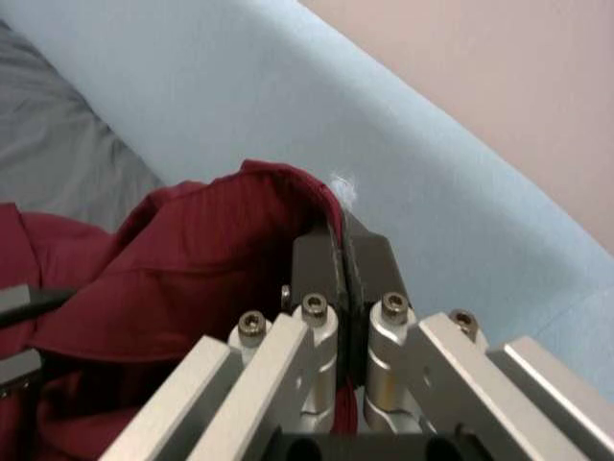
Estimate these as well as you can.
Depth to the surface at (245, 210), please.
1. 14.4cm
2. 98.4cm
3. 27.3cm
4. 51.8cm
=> 1
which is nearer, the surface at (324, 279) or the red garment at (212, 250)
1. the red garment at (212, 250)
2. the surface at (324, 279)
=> 2
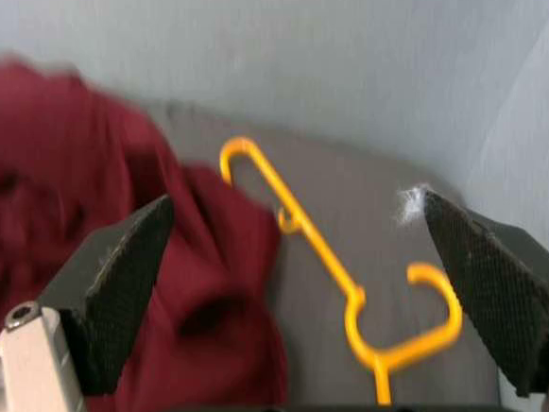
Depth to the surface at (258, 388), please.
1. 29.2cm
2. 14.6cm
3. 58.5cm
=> 1
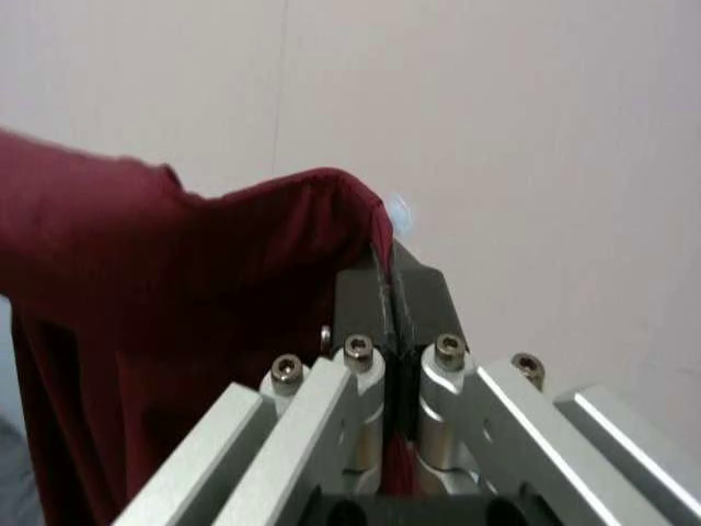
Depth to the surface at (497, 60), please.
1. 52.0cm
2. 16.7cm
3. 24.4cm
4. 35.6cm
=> 4
